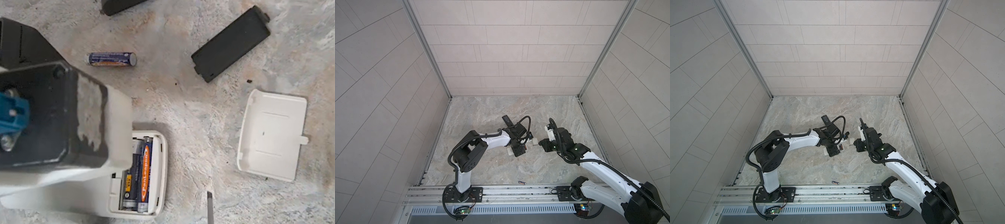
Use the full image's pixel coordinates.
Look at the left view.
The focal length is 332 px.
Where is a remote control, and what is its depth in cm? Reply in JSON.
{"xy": [146, 171], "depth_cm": 22.2}
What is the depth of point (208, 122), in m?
0.227
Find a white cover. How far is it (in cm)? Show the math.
Pixel: (272, 135)
Endpoints: (240, 129), (308, 141)
Apparent span = √((308 - 240)² + (141 - 129)²) = 69 px
Real span ≈ 4.3 cm
Distance = focal length × real span / apparent span = 332 × 4.3 / 69 = 20.7 cm
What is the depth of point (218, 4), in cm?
24.4
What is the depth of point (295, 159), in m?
0.201
